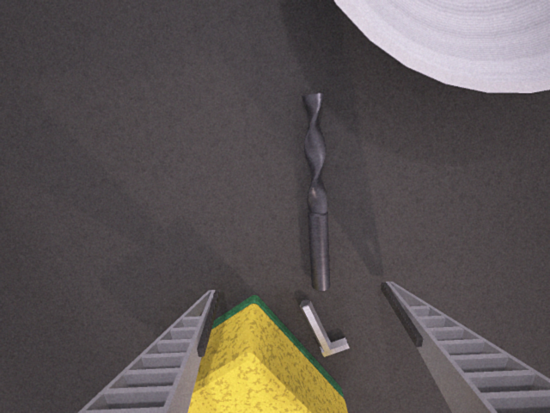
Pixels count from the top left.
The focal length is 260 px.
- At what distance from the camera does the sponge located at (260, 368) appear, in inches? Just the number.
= 4.1
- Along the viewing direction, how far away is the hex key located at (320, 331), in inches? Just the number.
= 5.5
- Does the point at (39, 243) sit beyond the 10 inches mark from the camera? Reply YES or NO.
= NO.
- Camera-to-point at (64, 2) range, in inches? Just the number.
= 3.9
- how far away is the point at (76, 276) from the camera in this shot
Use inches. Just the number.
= 5.3
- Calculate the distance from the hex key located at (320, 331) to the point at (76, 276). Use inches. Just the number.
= 5.1
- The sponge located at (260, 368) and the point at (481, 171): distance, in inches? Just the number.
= 5.1
